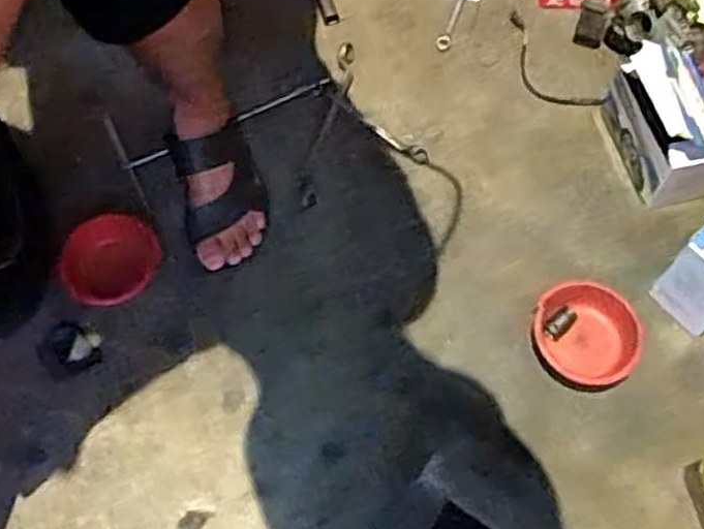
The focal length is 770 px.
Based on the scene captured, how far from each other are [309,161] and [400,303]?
0.236 meters

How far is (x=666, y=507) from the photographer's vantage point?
0.868 meters

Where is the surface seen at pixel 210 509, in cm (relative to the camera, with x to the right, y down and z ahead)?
(-15.6, 26.8, 87.1)

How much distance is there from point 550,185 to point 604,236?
9.8 centimetres

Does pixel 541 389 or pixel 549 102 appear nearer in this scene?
pixel 541 389

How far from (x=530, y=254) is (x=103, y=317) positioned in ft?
1.799

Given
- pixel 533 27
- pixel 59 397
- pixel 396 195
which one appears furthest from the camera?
pixel 533 27

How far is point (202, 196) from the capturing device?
0.987 m

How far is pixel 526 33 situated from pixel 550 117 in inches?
5.98

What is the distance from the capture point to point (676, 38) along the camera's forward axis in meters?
1.023

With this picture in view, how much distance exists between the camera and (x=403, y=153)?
3.466 feet

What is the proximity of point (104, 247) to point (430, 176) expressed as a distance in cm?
43.9

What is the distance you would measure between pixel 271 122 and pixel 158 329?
0.324 m

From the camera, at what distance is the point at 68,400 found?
0.923 m

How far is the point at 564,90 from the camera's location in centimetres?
110.8

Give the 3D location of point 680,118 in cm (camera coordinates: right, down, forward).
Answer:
(38.7, -17.3, 90.4)

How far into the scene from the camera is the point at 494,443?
0.904 m

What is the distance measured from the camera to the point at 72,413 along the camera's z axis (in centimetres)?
91.7

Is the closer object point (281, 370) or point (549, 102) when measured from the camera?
point (281, 370)

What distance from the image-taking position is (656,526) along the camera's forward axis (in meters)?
0.858

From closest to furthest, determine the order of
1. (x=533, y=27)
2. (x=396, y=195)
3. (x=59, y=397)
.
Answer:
(x=59, y=397)
(x=396, y=195)
(x=533, y=27)

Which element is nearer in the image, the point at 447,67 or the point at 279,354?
the point at 279,354

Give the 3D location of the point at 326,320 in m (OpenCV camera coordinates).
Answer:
(-0.033, 0.069, 0.976)
